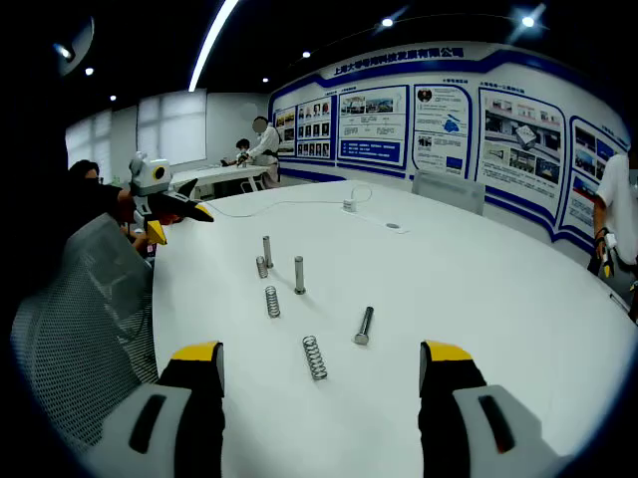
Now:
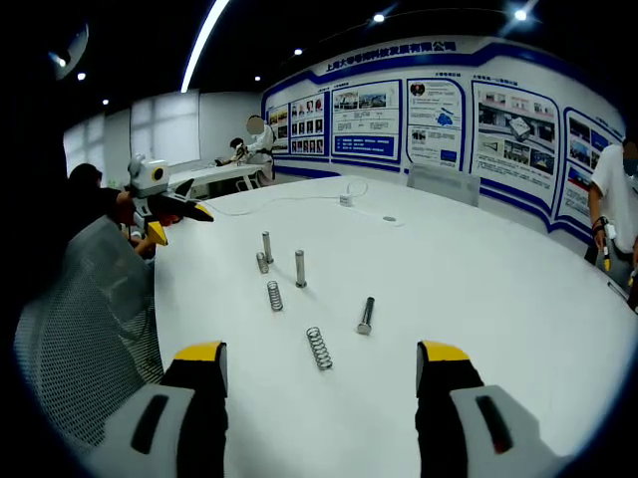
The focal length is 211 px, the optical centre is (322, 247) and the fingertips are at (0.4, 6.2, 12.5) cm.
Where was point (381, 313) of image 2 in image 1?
[379, 323]
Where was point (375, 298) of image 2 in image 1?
[374, 308]
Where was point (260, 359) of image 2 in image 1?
[255, 365]
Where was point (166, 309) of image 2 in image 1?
[164, 309]
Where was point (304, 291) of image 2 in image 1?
[303, 298]
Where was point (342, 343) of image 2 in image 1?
[338, 353]
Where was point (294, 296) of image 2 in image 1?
[292, 302]
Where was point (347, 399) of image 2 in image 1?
[341, 409]
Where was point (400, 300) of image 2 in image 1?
[400, 309]
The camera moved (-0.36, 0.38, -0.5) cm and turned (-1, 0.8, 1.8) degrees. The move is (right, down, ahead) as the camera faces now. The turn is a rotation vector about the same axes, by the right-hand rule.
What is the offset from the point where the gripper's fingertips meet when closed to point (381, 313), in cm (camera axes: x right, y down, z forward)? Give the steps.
Same point in image 1: (379, 323)
Lens distortion: small
Without the rotation = (379, 323) rotated by (1, -0.8, -1.8) degrees = (378, 317)
Disparity in y = 317 − 313 = 4 px, too small to triangulate
Depth ≈ 26.1 cm
Right of the camera ≈ 7.8 cm
Down from the camera ≈ 8.7 cm
Offset = (right, down, depth) − fingertips = (7.8, 8.7, 26.1) − (0.4, 6.2, 12.5) = (7.4, 2.5, 13.6) cm
Between the fingers? no
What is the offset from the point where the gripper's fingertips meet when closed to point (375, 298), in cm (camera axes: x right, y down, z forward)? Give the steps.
Same point in image 1: (374, 308)
Lens distortion: small
Without the rotation = (374, 308) rotated by (1, -0.8, -1.8) degrees = (372, 302)
Disparity in y = 302 − 298 = 4 px, too small to triangulate
Depth ≈ 28.8 cm
Right of the camera ≈ 7.6 cm
Down from the camera ≈ 7.3 cm
Offset = (right, down, depth) − fingertips = (7.6, 7.3, 28.8) − (0.4, 6.2, 12.5) = (7.2, 1.1, 16.3) cm
Between the fingers? no
